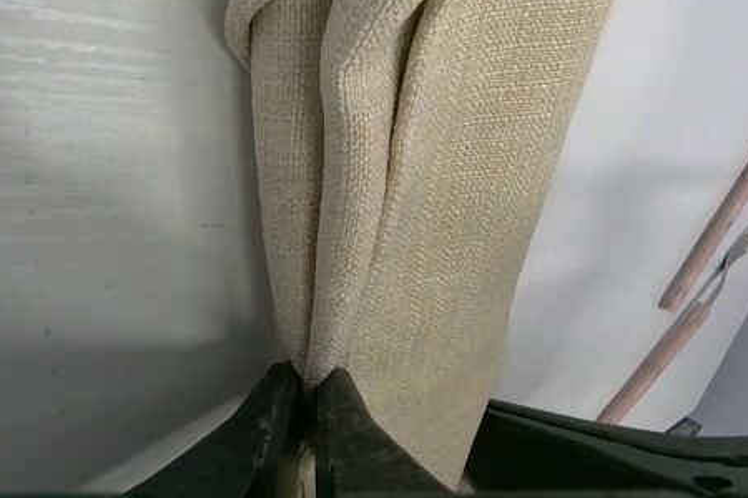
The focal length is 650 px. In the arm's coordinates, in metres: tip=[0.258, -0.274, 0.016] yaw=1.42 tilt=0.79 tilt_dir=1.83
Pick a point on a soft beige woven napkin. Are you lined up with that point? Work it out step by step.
Soft beige woven napkin: pixel (414, 37)
Going straight down, the gripper lands at: (287, 362)
Offset right in the image: about 0.019 m
Offset up in the image: about 0.073 m
Image right, in the arm's axes = (cos(yaw), sin(yaw)) = (cos(1.42), sin(1.42)) = (0.150, 0.989)
Image up, in the arm's axes = (-sin(yaw), cos(yaw)) = (-0.989, 0.150)
Move = offset right * image right + offset up * image up = 0.019 * (0.150, 0.989) + 0.073 * (-0.989, 0.150) = (-0.069, 0.030) m
Target = tip + move = (0.258, -0.274) + (-0.069, 0.030) = (0.189, -0.244) m
Distance to move = sqrt((-0.069)^2 + 0.030^2) = 0.075 m
Lined up (within 0.02 m)? 0.075 >= 0.02, so no
